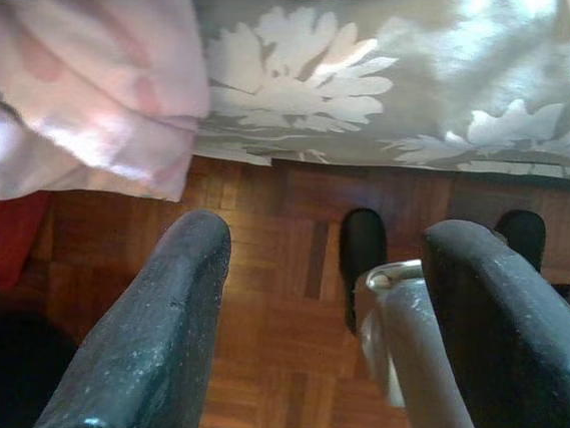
Tell me which of the spot at <428, 29> and the wooden floor at <275, 375> sits nearer to the lens.
=> The spot at <428, 29>
Is the spot at <133, 21> more distant from the camera than 10 inches?
=> No
Estimate how far from the lens the spot at <407, 104> is. Measure in inches.
=> 9 inches
Any idea how far the spot at <567, 220> is from the wooden floor at <275, 375>? Measure in inches.
=> 21 inches
Estimate the camera's range to the spot at <312, 247>. Measure in inches.
=> 26 inches
Could you estimate how far the spot at <511, 209> is from the camera? Measure in inches.
=> 24 inches
